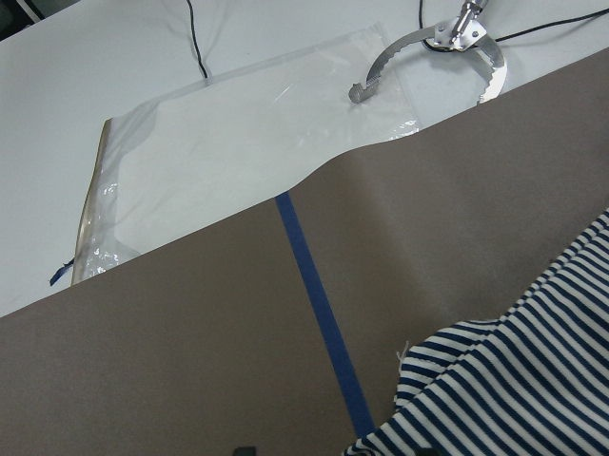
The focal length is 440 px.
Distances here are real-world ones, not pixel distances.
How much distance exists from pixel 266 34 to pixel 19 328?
44.6 centimetres

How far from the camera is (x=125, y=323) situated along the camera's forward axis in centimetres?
28.7

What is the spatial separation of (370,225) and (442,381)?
0.364 ft

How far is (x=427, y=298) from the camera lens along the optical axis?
0.781 feet

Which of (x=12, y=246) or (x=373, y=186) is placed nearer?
(x=373, y=186)

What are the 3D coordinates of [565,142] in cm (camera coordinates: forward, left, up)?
(25.9, -15.3, 5.2)

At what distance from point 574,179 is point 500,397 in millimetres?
138

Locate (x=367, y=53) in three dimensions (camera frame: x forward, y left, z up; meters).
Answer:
(0.502, -0.071, 0.201)

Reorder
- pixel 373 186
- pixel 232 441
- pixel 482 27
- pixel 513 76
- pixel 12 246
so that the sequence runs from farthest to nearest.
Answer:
pixel 12 246, pixel 482 27, pixel 513 76, pixel 373 186, pixel 232 441

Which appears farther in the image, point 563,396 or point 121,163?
point 121,163

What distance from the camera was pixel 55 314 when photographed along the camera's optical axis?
308 mm

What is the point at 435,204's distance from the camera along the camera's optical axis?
264 mm

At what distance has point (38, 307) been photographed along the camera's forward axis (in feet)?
1.035

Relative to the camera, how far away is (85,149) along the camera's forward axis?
1.857ft

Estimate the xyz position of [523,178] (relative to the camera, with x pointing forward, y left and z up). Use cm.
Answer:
(25.7, -12.7, 3.0)

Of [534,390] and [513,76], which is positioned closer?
[534,390]

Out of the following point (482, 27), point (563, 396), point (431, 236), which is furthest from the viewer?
point (482, 27)

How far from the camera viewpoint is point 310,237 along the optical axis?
0.278 metres

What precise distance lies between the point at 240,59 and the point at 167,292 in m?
0.380

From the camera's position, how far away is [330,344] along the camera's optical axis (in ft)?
0.791

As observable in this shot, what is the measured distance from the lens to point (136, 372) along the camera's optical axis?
268 millimetres

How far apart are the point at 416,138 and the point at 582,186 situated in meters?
0.100

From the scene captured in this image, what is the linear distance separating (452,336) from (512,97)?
17.3 centimetres
